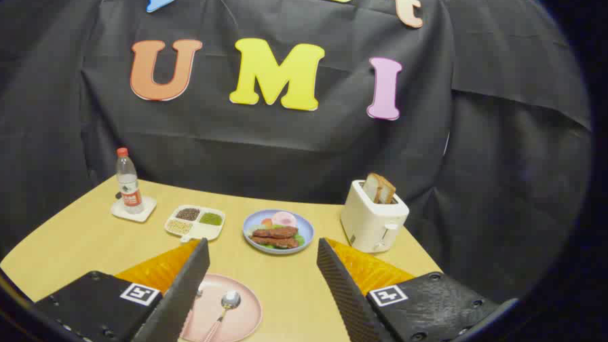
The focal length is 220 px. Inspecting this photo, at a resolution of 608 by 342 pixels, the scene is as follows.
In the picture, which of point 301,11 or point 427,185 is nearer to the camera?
point 301,11

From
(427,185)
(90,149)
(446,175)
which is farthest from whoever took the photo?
(427,185)

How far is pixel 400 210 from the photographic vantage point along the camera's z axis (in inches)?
21.15

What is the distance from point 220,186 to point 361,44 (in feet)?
3.005

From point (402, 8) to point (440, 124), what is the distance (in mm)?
678

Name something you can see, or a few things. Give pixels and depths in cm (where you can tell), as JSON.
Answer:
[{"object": "white toaster", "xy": [372, 218], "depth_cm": 52.6}, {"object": "tabletop", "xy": [292, 313]}, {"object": "blue plate", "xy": [306, 231], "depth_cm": 62.0}, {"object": "clear bottle", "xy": [127, 180]}, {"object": "pink plate", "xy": [238, 323]}, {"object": "white coaster", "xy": [134, 211], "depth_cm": 48.0}]

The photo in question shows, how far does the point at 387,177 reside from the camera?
100.6cm

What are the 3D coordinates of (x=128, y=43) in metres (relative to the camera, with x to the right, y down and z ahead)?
(-0.709, -0.592, 0.522)

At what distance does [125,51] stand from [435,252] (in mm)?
1820

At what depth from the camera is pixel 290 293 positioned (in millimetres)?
402

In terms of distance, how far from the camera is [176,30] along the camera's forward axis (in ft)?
1.866

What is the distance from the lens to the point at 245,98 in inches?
29.98

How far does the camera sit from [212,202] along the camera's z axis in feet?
2.258

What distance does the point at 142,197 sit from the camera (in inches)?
22.47

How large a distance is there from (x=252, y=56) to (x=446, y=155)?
3.427 feet

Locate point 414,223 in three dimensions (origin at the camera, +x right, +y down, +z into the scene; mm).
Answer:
(643, 357, 1105)

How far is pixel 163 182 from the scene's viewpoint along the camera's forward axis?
0.814 meters

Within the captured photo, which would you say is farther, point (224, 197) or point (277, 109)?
point (277, 109)
